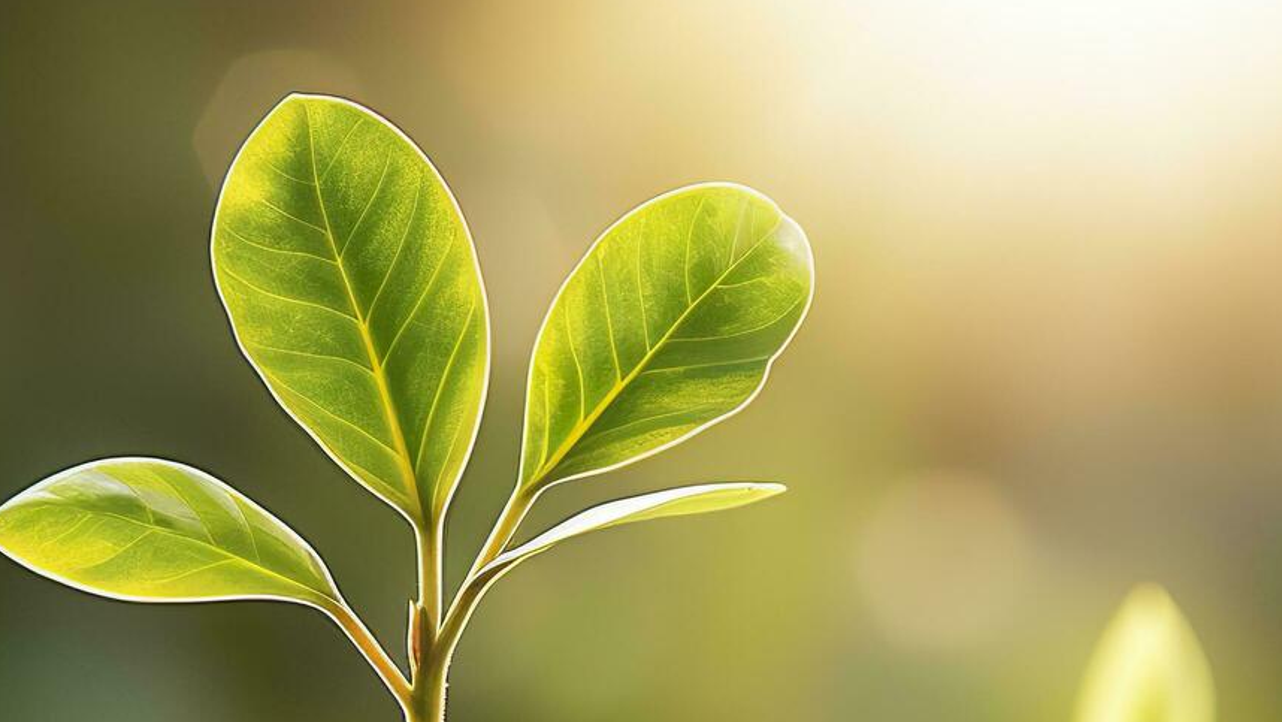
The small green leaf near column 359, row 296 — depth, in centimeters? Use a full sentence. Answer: The range from the camera to the small green leaf near column 359, row 296 is 23.8cm.
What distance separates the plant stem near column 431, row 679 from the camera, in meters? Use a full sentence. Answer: The plant stem near column 431, row 679 sits 0.241m from the camera.
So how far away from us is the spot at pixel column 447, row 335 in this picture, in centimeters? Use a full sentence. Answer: The spot at pixel column 447, row 335 appears at a camera distance of 24.1cm.
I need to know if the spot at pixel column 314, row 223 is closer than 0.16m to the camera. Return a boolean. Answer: false
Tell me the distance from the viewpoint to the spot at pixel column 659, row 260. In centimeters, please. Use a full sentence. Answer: From the viewpoint of this photo, the spot at pixel column 659, row 260 is 23.9cm away.
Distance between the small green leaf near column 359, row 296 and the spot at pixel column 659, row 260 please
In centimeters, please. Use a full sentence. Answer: Taking depth into account, the small green leaf near column 359, row 296 and the spot at pixel column 659, row 260 are 3.3cm apart.
